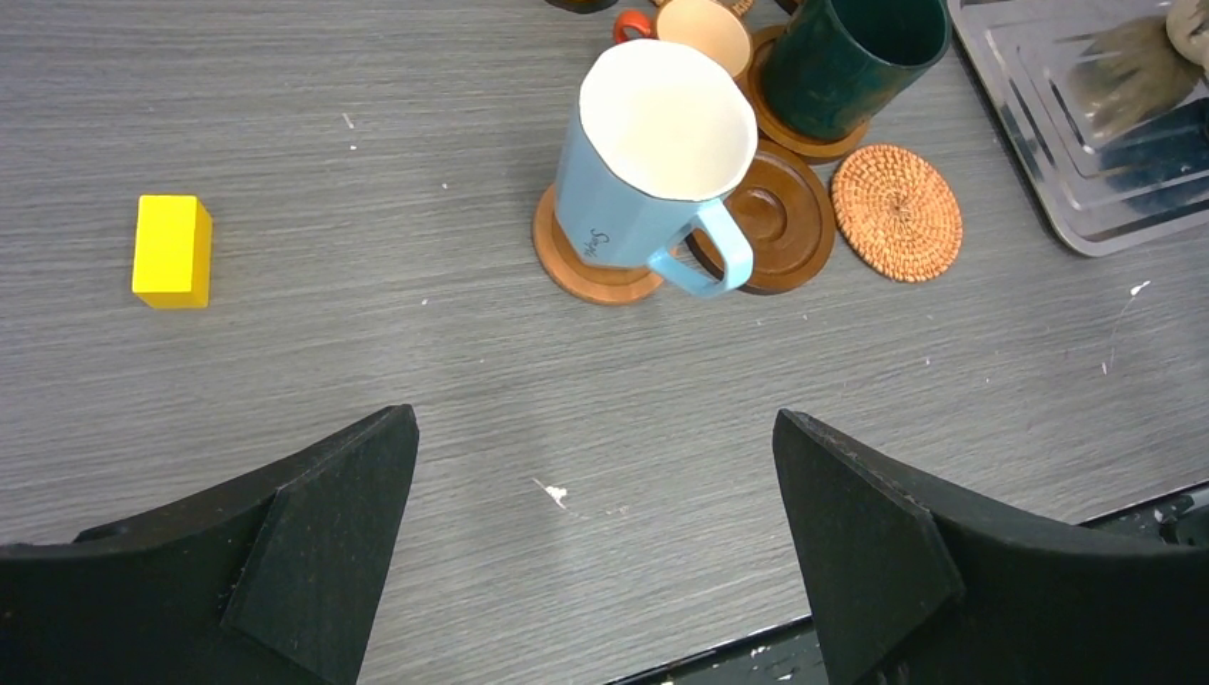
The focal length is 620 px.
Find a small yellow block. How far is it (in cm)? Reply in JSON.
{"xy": [173, 250], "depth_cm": 29.3}
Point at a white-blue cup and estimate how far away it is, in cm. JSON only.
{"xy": [663, 143], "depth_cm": 26.9}
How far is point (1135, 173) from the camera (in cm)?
52.1
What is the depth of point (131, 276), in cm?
30.8
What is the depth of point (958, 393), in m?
0.42
